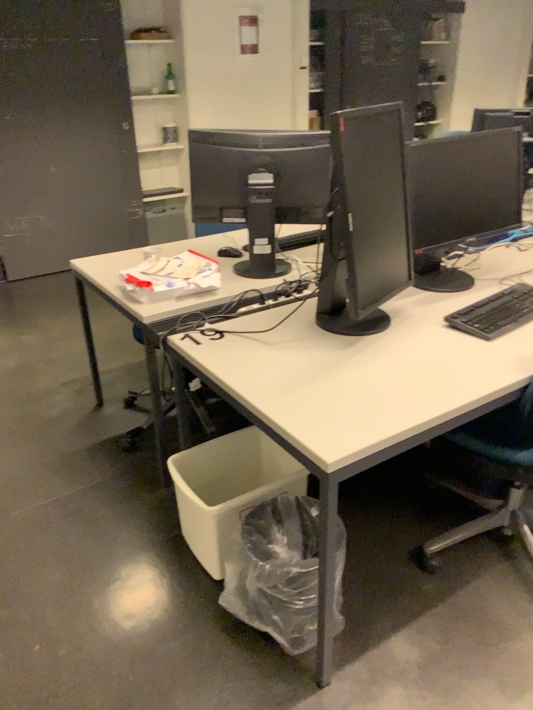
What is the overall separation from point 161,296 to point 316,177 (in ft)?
2.57

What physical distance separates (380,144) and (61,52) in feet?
11.3

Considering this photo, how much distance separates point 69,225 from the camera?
4695 millimetres

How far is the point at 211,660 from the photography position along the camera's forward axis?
1.62 meters

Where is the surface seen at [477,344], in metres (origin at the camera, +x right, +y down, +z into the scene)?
(0.63, -0.01, 1.74)

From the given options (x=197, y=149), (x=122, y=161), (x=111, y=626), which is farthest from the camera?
(x=122, y=161)

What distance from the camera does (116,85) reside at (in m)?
4.58

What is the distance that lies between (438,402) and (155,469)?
133cm

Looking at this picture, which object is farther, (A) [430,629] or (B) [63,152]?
(B) [63,152]

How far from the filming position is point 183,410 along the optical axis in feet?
7.45

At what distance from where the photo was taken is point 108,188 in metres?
4.84

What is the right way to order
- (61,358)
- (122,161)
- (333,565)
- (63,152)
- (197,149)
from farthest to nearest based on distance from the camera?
(122,161) > (63,152) > (61,358) > (197,149) > (333,565)

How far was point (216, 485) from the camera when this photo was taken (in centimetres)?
202

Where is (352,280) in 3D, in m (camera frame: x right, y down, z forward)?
(0.25, -0.19, 1.66)

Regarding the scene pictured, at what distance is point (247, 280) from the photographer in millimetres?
2303

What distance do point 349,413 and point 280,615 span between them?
24.4 inches

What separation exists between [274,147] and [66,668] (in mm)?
1863

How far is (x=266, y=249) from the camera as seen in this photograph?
2.45m

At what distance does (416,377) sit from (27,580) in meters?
1.39

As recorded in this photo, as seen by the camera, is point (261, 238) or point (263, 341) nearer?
point (263, 341)

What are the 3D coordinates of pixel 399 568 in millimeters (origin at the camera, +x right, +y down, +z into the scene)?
(437, 720, 1911)

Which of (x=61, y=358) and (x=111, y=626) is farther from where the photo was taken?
(x=61, y=358)

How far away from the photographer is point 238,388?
152 cm
